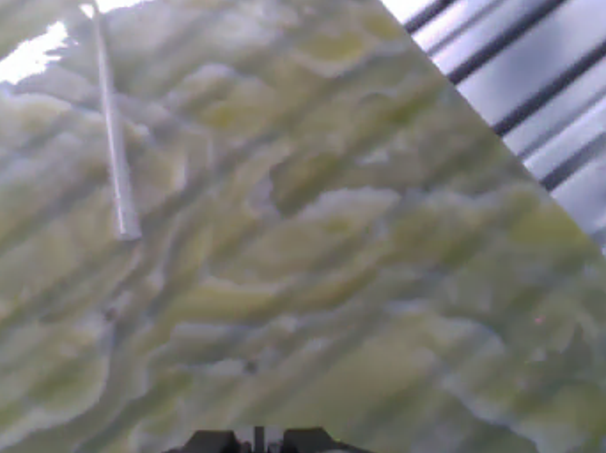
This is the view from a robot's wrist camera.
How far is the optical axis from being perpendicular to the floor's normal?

77 degrees

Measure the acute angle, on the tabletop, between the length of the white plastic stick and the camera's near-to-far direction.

13 degrees

